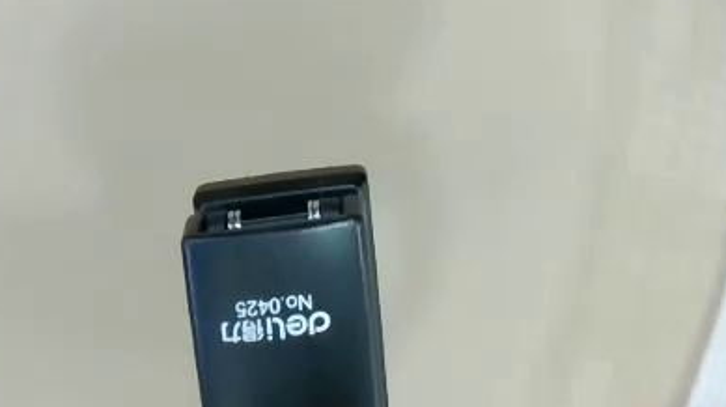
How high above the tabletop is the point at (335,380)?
Relative to the tabletop, the height of the point at (335,380) is 20.2 centimetres.

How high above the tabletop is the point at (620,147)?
Measured up from the tabletop, the point at (620,147) is at 0.0 centimetres.

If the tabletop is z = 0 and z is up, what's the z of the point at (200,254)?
Measured up from the tabletop, the point at (200,254) is at 19.7 centimetres.

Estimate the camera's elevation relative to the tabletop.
The camera is 28.8 centimetres above the tabletop.

